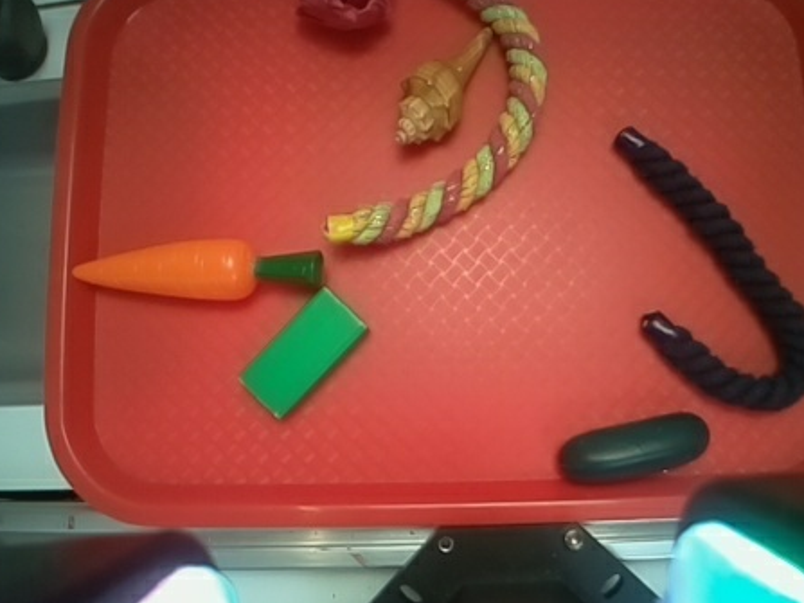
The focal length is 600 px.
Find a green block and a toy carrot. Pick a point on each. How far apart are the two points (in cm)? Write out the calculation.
Green block: pixel (324, 332), depth ≈ 27.9 cm
Toy carrot: pixel (213, 269), depth ≈ 27.4 cm
Gap across the image ≈ 5.9 cm
Depth gap = 27.9 − 27.4 = 0.5 cm
Distance = √(gap across the image² + depth gap²) = √(5.9² + 0.5²) = 5.9 cm
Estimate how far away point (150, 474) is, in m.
0.283
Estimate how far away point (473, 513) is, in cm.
26.7
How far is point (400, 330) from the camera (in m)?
0.289
